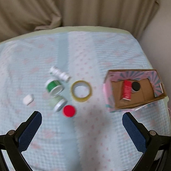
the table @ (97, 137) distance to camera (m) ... 0.37
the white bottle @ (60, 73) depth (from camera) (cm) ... 46
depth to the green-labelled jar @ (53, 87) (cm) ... 41
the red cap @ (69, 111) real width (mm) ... 56
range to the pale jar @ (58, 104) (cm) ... 39
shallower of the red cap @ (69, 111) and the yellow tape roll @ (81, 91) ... red cap
